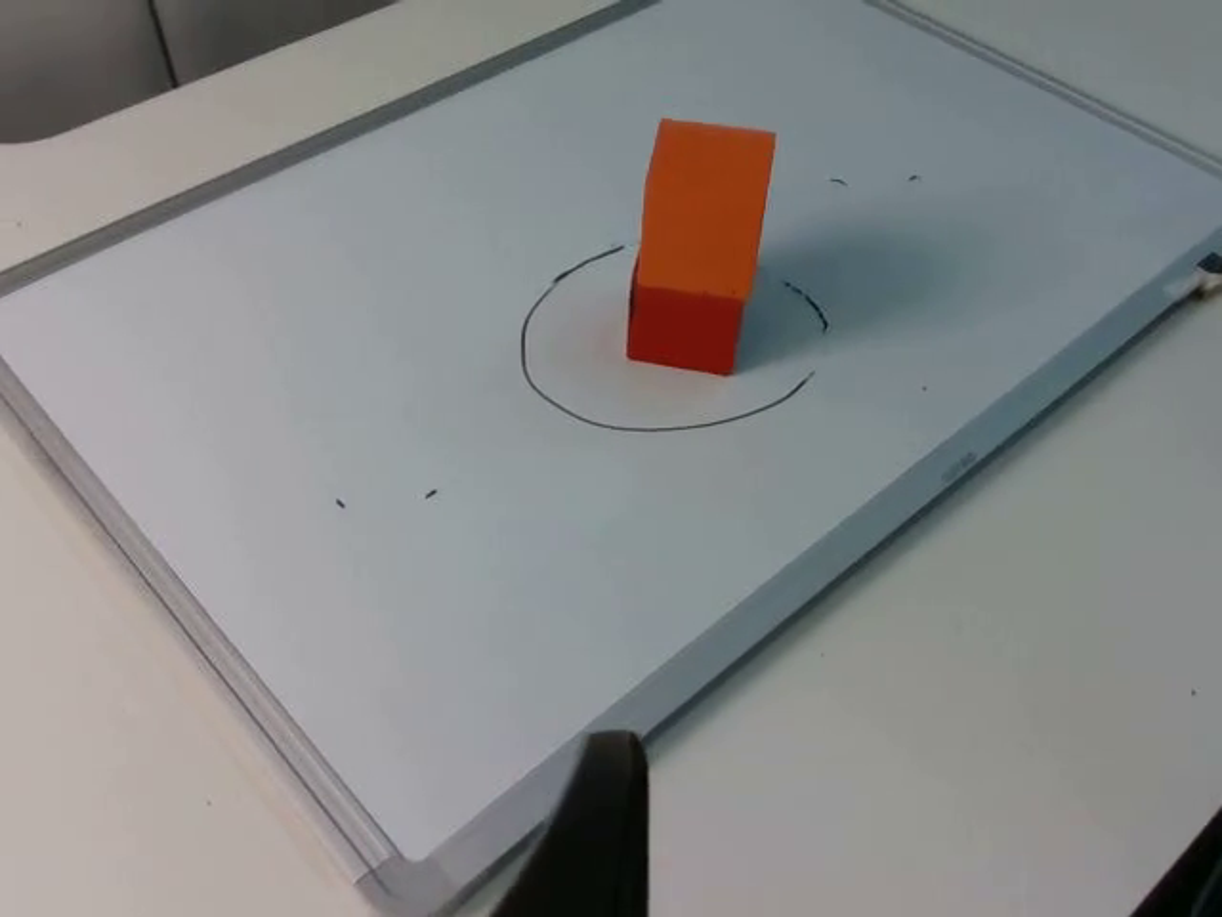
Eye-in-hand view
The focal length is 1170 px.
**Question:** Output the position of the hand-drawn black circle relative to the camera: x, y, z in m, axes x right, y down, z forward.
**Answer:** (-0.023, -0.104, 0.583)

